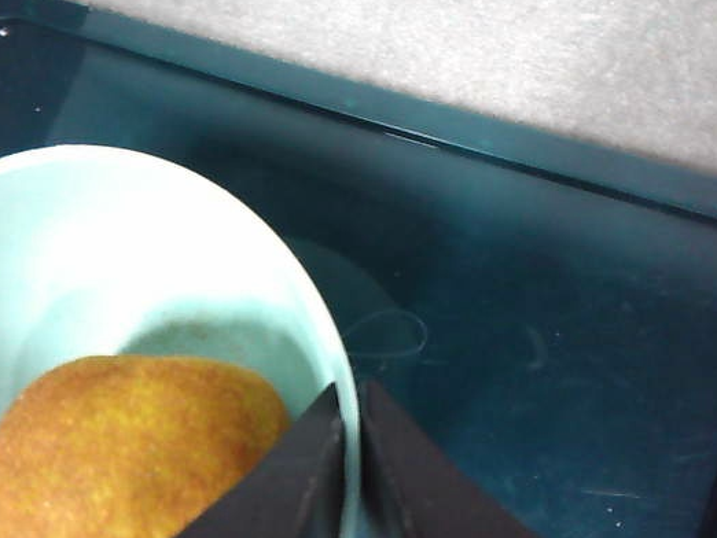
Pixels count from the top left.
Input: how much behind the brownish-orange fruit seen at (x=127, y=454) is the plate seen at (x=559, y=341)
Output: 4.0 centimetres
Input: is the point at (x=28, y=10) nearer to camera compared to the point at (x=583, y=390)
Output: No
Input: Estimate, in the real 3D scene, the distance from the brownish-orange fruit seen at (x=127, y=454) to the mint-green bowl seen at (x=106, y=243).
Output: 4.9 centimetres
